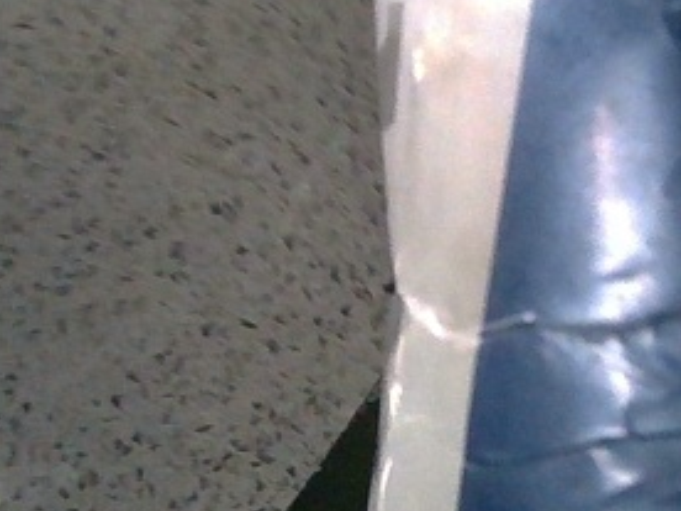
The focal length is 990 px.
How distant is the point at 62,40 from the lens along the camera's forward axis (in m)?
0.20

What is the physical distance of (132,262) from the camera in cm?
19.4

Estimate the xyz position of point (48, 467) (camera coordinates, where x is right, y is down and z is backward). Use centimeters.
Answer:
(-5.5, 4.0, -19.6)

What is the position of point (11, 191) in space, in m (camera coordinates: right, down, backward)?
(-0.065, -0.013, -0.202)

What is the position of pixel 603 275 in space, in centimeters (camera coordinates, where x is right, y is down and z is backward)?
(1.8, 0.1, -6.6)

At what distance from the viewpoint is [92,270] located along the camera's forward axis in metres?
0.20

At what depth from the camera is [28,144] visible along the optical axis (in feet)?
0.66

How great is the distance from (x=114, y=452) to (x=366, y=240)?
0.06 meters

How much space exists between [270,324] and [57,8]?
0.257 feet

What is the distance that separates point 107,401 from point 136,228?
0.03 meters

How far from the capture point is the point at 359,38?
0.18 m

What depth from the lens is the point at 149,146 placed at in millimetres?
195

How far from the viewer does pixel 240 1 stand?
0.630 ft

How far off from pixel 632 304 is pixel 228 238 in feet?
0.43

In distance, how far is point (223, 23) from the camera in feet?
0.63

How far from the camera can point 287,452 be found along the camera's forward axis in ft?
0.60

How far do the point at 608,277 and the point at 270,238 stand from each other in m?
0.13
